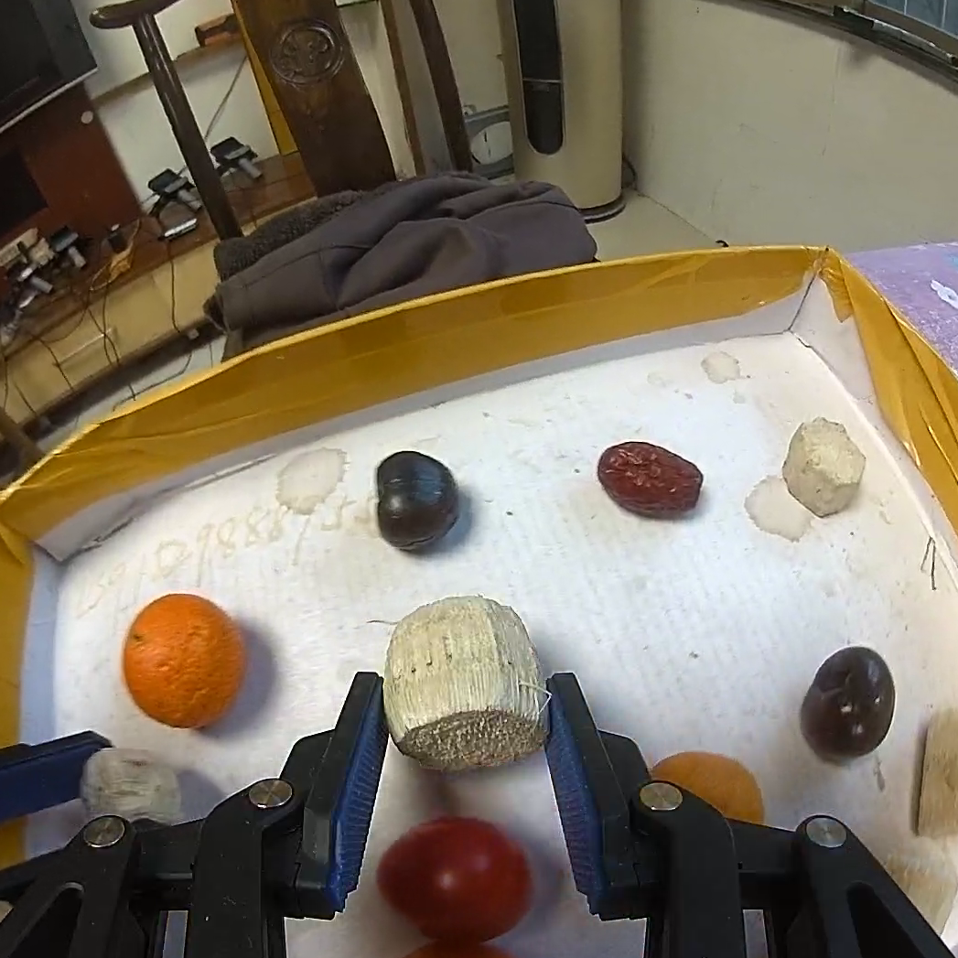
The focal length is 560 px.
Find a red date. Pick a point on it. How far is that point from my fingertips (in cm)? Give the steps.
Where the fingertips would meet: at (463, 697), depth: about 12.9 cm
Red date: at (648, 479), depth: about 14.4 cm
Ahead = object depth - fingertip depth = 14.4 - 12.9 = 1.5 cm
Right of the fingertips: about 4.9 cm
Down from the fingertips: about -5.3 cm
Distance = sqrt(ahead^2 + right^2 + down^2) = sqrt(1.5^2 + 4.9^2 + (-5.3)^2) = 7.4 cm
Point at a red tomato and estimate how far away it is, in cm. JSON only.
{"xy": [454, 880], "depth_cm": 9.3}
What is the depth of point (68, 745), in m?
0.11
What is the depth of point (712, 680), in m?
0.13
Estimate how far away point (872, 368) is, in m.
0.15
